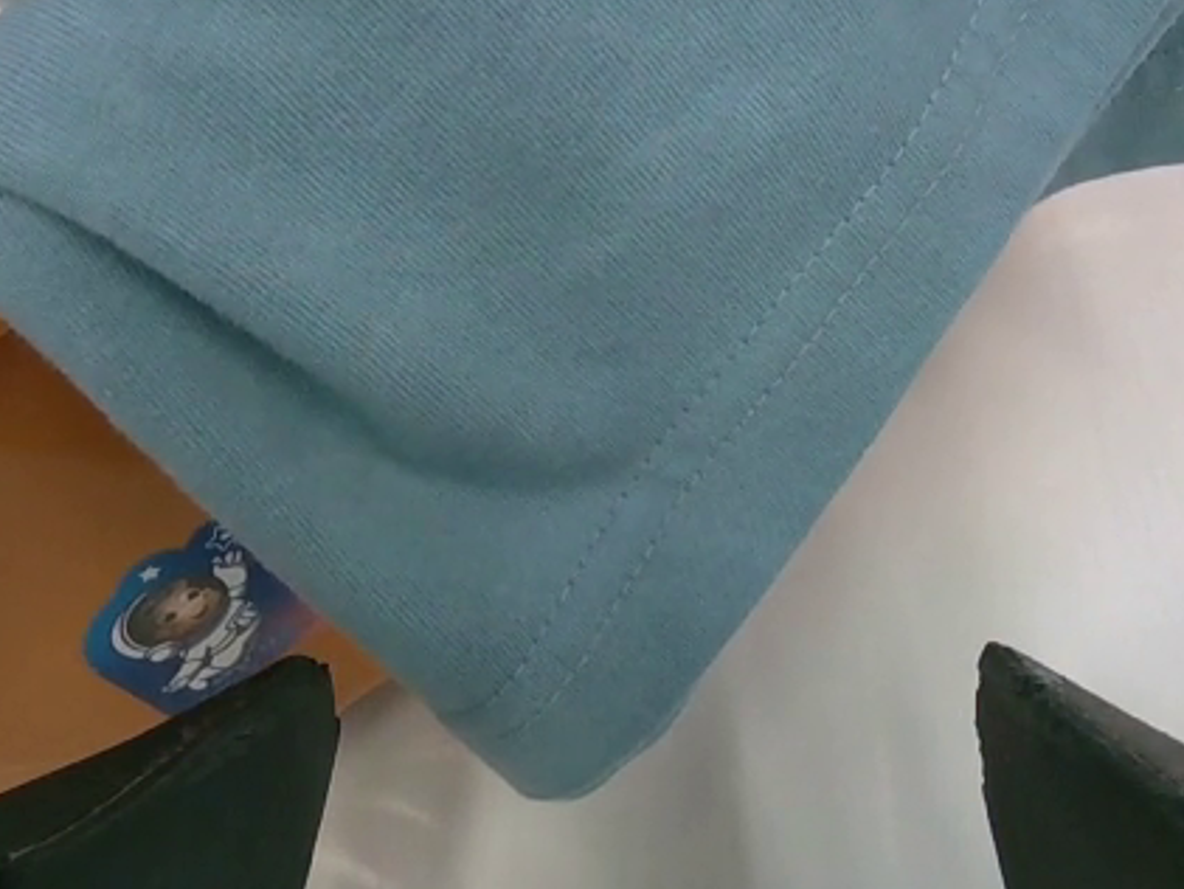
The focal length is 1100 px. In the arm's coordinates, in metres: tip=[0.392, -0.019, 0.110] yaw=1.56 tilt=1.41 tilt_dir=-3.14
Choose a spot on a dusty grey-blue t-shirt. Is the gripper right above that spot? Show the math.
Dusty grey-blue t-shirt: at (569, 229)
Spot straight below the gripper: (648, 680)
Offset right in the image ≈ 0.000 m
Offset up in the image ≈ 0.026 m
Image right, in the arm's axes = (cos(yaw), sin(yaw)) = (cos(1.56), sin(1.56)) = (0.011, 1.000)
Image up, in the arm's axes = (-sin(yaw), cos(yaw)) = (-1.000, 0.011)
Move = offset right * image right + offset up * image up = 0.000 * (0.011, 1.000) + 0.026 * (-1.000, 0.011) = (-0.026, 0.000) m
Goal = tip + move = (0.392, -0.019) + (-0.026, 0.000) = (0.366, -0.019) m
Distance to move = sqrt((-0.026)^2 + 0.000^2) = 0.026 m
Lined up (within 0.02 m)? 0.026 >= 0.02, so no
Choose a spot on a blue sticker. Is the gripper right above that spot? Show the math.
Blue sticker: at (178, 620)
Spot straight below the gripper: (648, 680)
Offset right in the image ≈ -0.070 m
Offset up in the image ≈ 0.012 m
Image right, in the arm's axes = (cos(yaw), sin(yaw)) = (cos(1.56), sin(1.56)) = (0.011, 1.000)
Image up, in the arm's axes = (-sin(yaw), cos(yaw)) = (-1.000, 0.011)
Move = offset right * image right + offset up * image up = -0.070 * (0.011, 1.000) + 0.012 * (-1.000, 0.011) = (-0.013, -0.070) m
Goal = tip + move = (0.392, -0.019) + (-0.013, -0.070) = (0.379, -0.089) m
Distance to move = sqrt((-0.013)^2 + (-0.070)^2) = 0.071 m
Lined up (within 0.02 m)? 0.071 >= 0.02, so no
